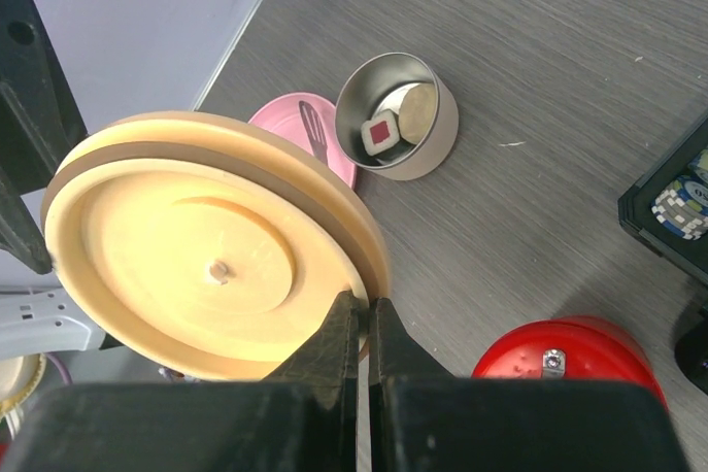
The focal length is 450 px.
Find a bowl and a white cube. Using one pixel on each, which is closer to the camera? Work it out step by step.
Bowl: pixel (428, 144), depth ≈ 41.5 cm
White cube: pixel (380, 130), depth ≈ 47.0 cm
Compare the depths: 41.5 < 47.0
Closer: bowl
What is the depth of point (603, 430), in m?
0.031
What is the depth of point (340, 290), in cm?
13.9
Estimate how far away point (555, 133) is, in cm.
40.9
